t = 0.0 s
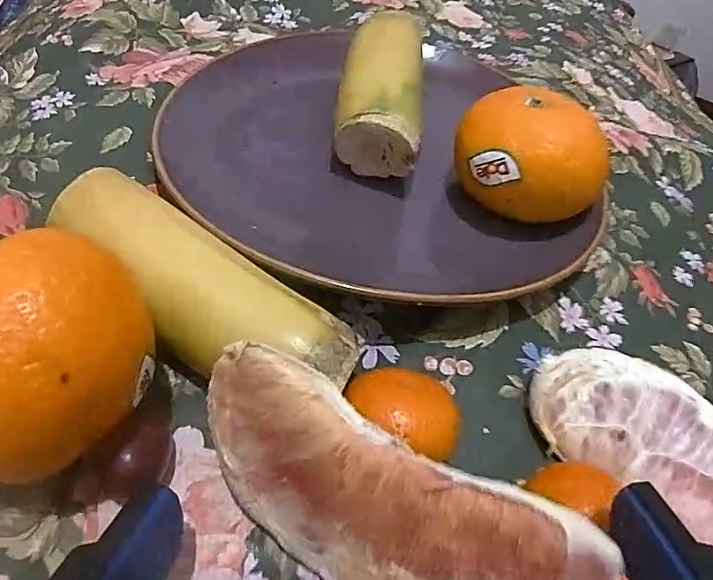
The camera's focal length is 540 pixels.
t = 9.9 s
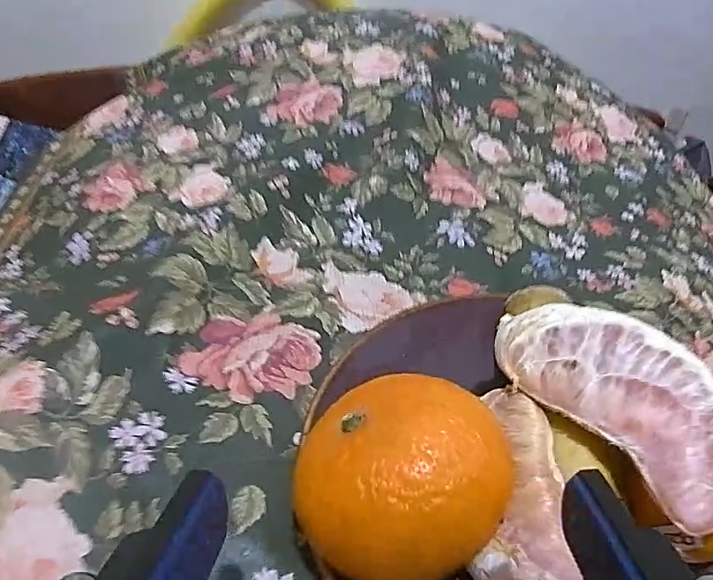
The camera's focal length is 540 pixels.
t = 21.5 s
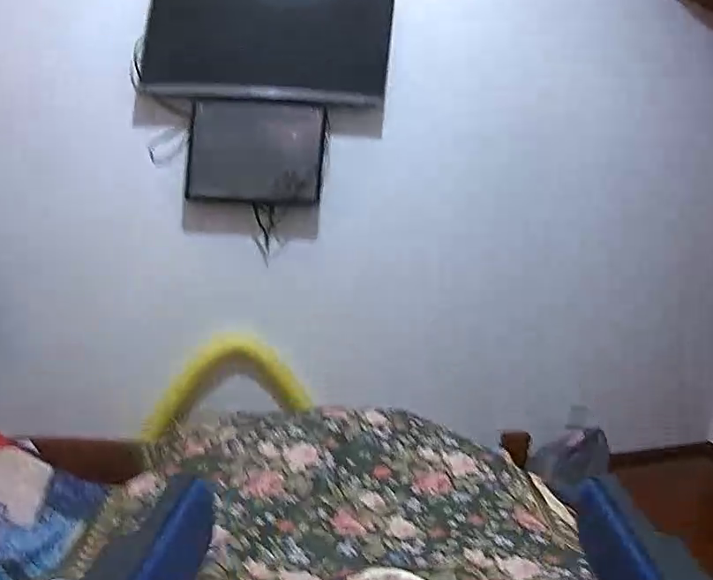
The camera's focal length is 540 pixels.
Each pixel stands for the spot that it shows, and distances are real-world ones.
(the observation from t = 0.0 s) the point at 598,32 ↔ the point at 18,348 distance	529 mm
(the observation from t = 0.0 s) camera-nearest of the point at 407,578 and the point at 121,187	the point at 407,578
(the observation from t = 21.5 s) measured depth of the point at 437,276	1746 mm
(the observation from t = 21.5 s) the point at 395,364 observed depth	1771 mm
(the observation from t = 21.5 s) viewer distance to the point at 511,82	1682 mm
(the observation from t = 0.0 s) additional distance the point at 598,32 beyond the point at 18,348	350 mm
